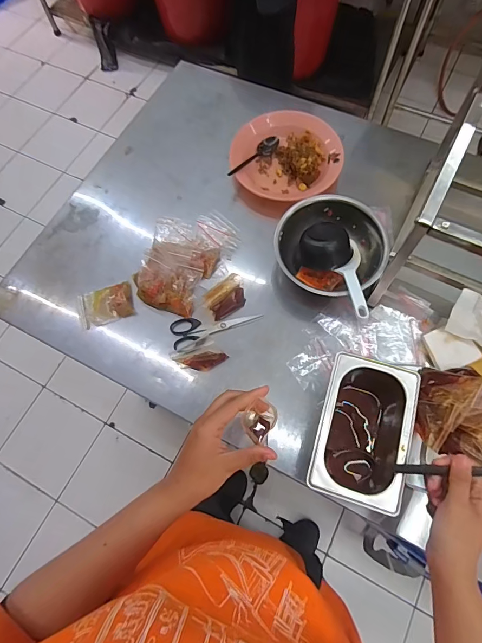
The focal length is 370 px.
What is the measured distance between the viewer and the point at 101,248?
2.194ft

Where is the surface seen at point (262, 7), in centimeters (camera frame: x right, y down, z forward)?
(6.8, -97.5, 115.9)

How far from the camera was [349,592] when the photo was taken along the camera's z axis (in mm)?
1163

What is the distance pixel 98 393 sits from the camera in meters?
1.426

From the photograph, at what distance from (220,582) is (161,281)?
1.407ft

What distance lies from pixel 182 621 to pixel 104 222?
64.3 centimetres

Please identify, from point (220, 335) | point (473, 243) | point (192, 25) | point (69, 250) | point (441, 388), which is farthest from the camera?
point (192, 25)

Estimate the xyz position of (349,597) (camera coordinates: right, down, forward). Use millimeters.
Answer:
(336, 853, 1155)

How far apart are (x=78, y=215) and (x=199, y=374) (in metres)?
0.392

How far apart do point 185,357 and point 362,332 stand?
0.284 meters

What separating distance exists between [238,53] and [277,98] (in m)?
0.752

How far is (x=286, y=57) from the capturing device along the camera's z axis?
1356mm

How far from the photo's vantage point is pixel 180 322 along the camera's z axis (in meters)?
0.626

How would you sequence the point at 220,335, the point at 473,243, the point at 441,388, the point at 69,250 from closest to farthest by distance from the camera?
the point at 473,243, the point at 441,388, the point at 220,335, the point at 69,250

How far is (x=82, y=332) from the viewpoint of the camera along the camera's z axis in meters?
0.635

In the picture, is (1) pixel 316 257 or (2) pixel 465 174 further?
(2) pixel 465 174

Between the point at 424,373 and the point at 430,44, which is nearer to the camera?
the point at 424,373

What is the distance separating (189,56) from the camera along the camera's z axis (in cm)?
210.5

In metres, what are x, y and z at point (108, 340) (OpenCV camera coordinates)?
(-0.222, 0.032, 0.625)

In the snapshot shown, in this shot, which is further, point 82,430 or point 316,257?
point 82,430

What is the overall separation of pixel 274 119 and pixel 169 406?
55.1 cm

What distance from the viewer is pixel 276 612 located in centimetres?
33.3

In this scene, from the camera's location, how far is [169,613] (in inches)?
9.98
